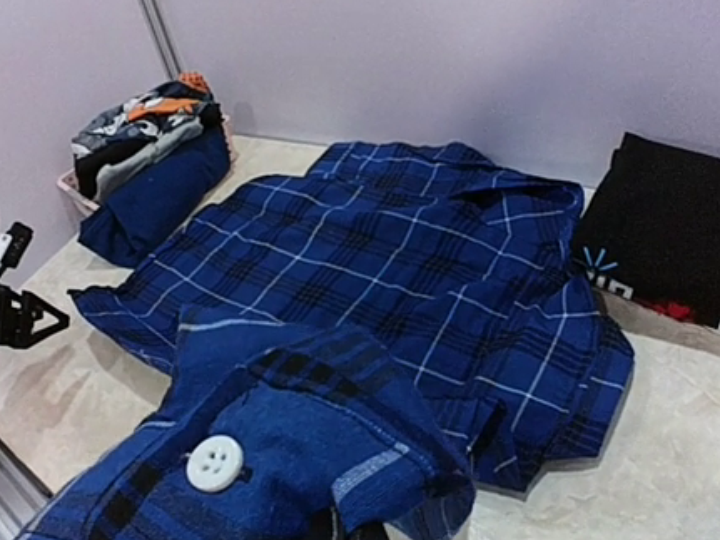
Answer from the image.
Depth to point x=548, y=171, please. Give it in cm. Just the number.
81.2
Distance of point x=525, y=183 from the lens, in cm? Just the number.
73.4
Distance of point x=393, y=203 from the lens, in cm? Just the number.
80.4
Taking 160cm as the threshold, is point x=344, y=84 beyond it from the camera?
Nope
